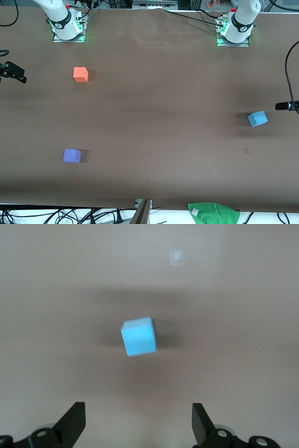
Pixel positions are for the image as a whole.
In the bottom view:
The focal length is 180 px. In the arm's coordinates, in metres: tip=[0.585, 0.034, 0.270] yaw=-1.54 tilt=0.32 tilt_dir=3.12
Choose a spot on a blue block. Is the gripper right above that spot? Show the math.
Blue block: at (138, 336)
Spot straight below the gripper: (147, 325)
Gap right in the picture ≈ -0.018 m
Gap up in the picture ≈ -0.021 m
Picture right, in the arm's axes = (cos(yaw), sin(yaw)) = (cos(-1.54), sin(-1.54)) = (0.031, -1.000)
Picture up, in the arm's axes = (-sin(yaw), cos(yaw)) = (1.000, 0.031)
Move = gap right × picture right + gap up × picture up = -0.018 × (0.031, -1.000) + (-0.021) × (1.000, 0.031) = (-0.022, 0.017) m
Goal = tip + move = (0.585, 0.034) + (-0.022, 0.017) = (0.563, 0.051) m
Distance to move = √((-0.022)² + 0.017²) = 0.028 m
Lined up (within 0.02 m)? 0.028 ≥ 0.02, so no
